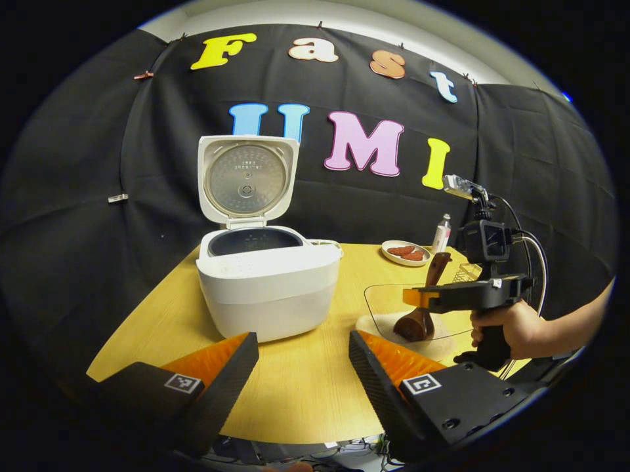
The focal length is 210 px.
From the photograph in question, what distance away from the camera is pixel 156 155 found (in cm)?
66.1

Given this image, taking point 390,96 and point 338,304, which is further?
point 390,96

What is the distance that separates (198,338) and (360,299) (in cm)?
38.7

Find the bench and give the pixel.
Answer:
(300, 387)

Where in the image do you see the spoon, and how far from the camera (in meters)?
[421,314], 0.314 meters

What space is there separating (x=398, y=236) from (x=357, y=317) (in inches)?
25.26

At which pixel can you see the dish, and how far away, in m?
(385, 298), 0.504 m

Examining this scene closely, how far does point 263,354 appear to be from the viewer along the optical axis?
30.1 centimetres

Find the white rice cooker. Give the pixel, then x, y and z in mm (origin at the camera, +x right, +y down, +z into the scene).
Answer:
(267, 282), at (-65, 72, 277)

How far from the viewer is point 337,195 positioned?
871mm

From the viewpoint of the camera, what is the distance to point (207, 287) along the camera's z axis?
0.856 feet

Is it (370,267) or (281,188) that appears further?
(370,267)

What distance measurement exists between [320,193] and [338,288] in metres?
0.48

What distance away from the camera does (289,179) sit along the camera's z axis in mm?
516

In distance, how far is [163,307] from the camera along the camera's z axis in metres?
0.36

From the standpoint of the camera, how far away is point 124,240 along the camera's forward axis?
0.64 metres

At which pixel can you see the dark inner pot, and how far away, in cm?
(254,240), 53.2 cm

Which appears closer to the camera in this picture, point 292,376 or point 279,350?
point 292,376

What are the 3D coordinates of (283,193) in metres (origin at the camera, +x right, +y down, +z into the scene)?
(-0.080, -0.128, 0.533)

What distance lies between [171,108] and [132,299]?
39.62 inches

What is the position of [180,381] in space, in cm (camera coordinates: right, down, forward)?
(-6.0, 7.6, 5.7)

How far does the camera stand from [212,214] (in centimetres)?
47.1
